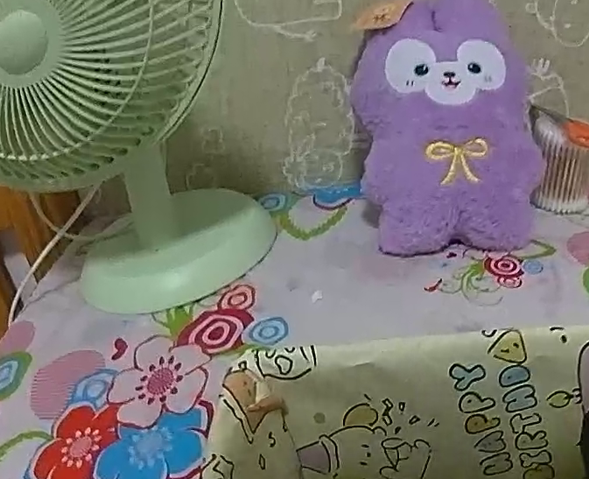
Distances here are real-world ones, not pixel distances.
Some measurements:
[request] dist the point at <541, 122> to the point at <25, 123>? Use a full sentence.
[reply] The 3D distance between the point at <541, 122> and the point at <25, 123> comes to 39.3 centimetres.
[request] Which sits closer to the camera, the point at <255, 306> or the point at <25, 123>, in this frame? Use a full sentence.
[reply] Comparing the point at <255, 306> and the point at <25, 123>, the smaller distance from the camera belongs to the point at <25, 123>.
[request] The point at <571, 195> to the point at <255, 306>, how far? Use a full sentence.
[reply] The segment joining the point at <571, 195> and the point at <255, 306> has a length of 27.8 centimetres.
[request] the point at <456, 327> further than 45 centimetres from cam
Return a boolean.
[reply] False
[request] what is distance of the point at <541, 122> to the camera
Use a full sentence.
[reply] The distance between the lens and the point at <541, 122> is 42.5 centimetres.
